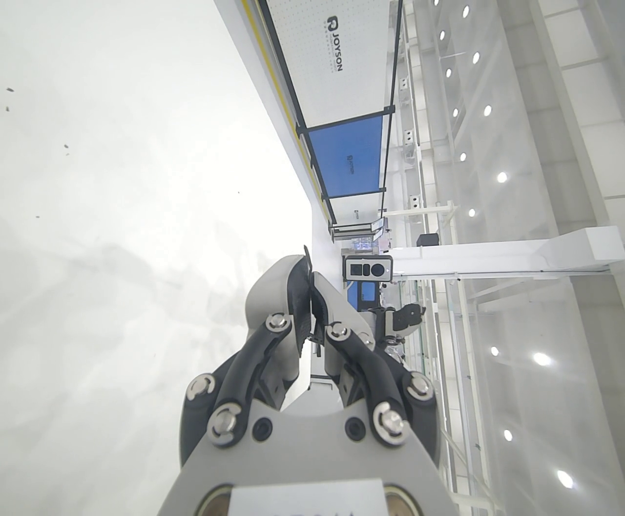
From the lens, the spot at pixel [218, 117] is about 0.29 metres away.
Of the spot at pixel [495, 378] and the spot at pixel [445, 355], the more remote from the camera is the spot at pixel [445, 355].
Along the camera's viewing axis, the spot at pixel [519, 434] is 3.53 metres out.
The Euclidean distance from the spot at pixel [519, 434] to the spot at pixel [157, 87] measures 5.68 metres.
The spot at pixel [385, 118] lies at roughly 2.16 metres from the camera.
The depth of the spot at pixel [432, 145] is 5.43 metres.
